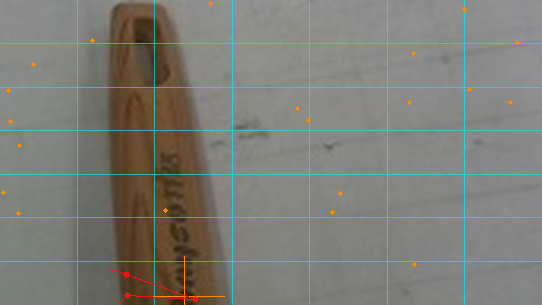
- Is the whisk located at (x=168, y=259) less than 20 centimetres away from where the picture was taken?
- yes
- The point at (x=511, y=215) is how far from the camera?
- 18.4 centimetres
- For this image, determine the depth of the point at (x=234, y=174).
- 18.4 centimetres
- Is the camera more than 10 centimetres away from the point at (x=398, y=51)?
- yes
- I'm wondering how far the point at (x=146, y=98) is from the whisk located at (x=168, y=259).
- 4.3 centimetres
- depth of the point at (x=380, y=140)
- 19.0 centimetres
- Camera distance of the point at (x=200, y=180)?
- 16.8 centimetres
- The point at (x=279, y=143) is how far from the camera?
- 18.8 centimetres
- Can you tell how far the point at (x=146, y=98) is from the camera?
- 17.1 centimetres
